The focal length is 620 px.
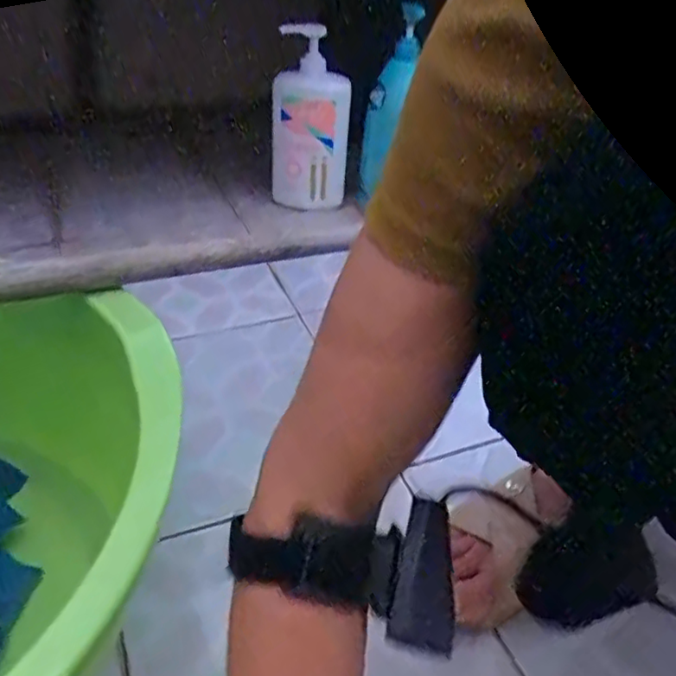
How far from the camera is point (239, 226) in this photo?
81.5cm

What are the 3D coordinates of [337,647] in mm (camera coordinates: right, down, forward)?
(0, 143, 286)

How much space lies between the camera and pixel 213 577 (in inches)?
19.09

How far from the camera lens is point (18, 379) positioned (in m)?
0.44

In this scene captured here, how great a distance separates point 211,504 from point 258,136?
469 mm

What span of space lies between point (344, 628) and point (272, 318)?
44.4 cm

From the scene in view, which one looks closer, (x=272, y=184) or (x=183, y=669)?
(x=183, y=669)

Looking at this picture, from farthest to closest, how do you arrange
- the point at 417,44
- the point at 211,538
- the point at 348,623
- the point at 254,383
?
the point at 417,44 → the point at 254,383 → the point at 211,538 → the point at 348,623

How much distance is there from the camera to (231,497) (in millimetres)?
527

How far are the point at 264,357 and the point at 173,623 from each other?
0.27 metres

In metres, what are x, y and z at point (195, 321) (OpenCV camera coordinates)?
(-0.159, -0.019, 0.697)

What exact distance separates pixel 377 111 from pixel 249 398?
0.44 metres

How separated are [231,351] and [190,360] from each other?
42 mm

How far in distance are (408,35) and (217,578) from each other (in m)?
0.64

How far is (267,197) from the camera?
2.791ft

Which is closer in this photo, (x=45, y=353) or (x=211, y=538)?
(x=45, y=353)

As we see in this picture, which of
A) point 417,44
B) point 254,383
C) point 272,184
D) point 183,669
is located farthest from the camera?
point 272,184

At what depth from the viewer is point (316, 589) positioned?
0.29 meters

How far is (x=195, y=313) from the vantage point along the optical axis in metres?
0.70

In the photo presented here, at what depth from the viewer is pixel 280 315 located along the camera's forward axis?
2.288ft

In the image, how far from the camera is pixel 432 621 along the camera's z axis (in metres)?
0.29

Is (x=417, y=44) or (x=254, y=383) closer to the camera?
(x=254, y=383)

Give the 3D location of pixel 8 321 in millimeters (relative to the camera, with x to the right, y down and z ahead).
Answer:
(-207, -11, 390)
